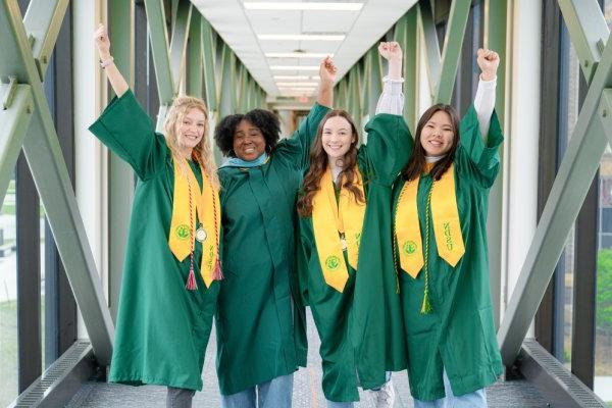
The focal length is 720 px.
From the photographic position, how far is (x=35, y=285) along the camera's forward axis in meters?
3.75

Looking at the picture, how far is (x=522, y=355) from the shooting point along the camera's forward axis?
428cm

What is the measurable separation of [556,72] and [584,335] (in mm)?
1603

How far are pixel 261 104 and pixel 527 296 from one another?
17227 mm

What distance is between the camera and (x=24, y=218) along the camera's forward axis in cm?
370

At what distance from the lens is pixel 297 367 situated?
292 centimetres

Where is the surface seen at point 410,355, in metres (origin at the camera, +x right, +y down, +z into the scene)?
(0.39, 0.57, 2.68)

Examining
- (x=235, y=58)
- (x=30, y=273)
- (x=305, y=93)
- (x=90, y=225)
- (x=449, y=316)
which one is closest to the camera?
(x=449, y=316)

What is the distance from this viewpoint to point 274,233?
2814 millimetres

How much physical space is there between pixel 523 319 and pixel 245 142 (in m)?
1.82

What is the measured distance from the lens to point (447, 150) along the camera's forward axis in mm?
2658

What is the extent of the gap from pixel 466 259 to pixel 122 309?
1282 millimetres

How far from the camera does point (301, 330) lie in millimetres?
2943

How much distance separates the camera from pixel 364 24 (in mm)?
8242

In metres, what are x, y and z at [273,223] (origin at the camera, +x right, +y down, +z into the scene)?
(-0.13, 0.08, 2.81)

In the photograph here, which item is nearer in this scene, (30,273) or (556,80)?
(30,273)

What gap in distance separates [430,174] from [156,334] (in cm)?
116

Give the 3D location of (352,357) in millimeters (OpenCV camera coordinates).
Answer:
(179, 592, 2760)

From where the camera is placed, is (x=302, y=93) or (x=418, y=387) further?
(x=302, y=93)

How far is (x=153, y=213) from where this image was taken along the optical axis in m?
2.65

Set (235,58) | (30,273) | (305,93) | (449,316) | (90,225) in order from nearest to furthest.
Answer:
(449,316) < (30,273) < (90,225) < (235,58) < (305,93)

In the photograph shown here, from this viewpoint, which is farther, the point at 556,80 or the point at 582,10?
the point at 556,80

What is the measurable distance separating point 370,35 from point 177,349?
7.06 metres
